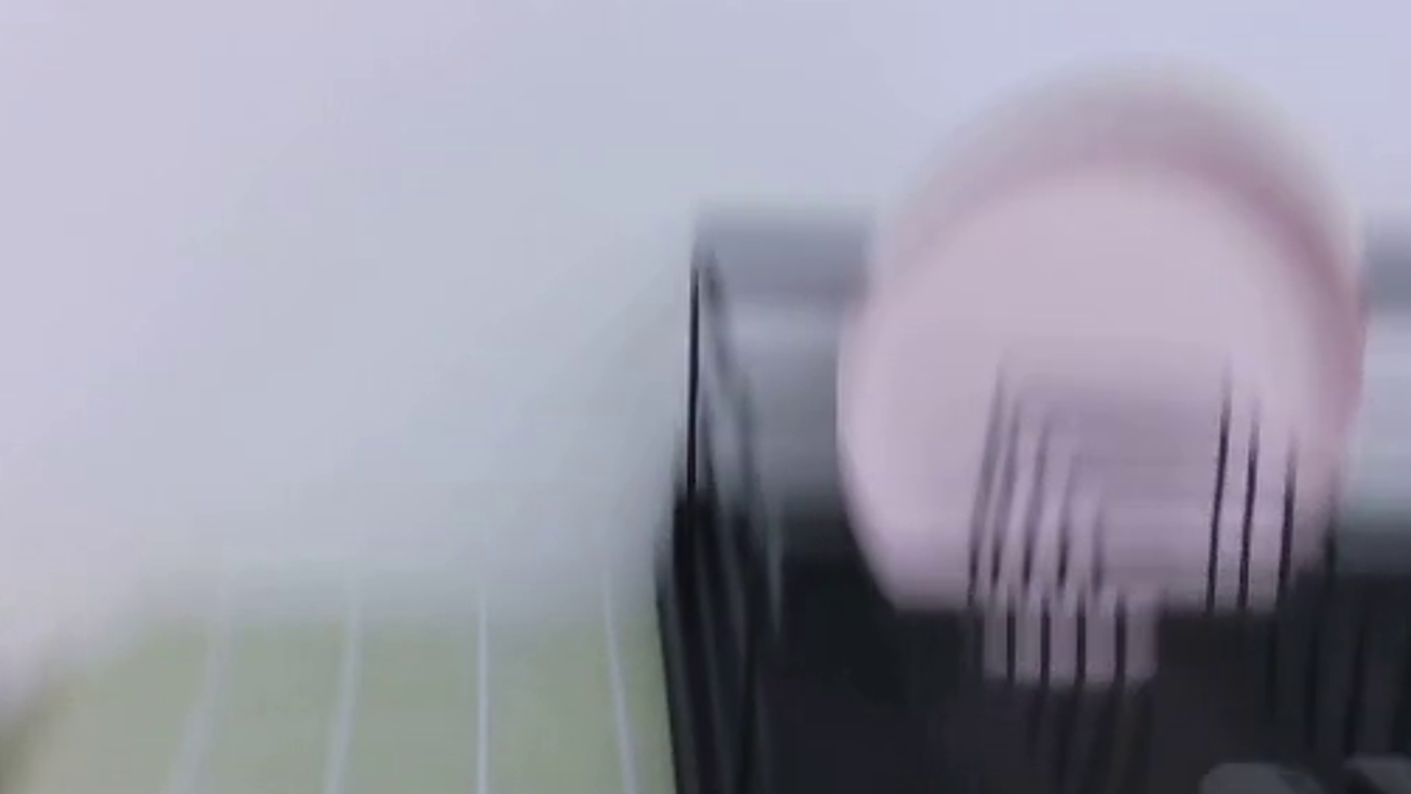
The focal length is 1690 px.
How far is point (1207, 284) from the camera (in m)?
0.60
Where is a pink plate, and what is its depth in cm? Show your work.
Position in the image: (1129, 262)
Endpoints: (841, 344), (1360, 339)
Size in pixels = √((1360 - 841)² + (344 - 339)²) = 519 px
Real size ≈ 18.5 cm
Distance = focal length × real size / size in pixels = 1690 × 18.5 / 519 = 60.2 cm
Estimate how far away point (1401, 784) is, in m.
0.11
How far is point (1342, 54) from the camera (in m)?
0.66
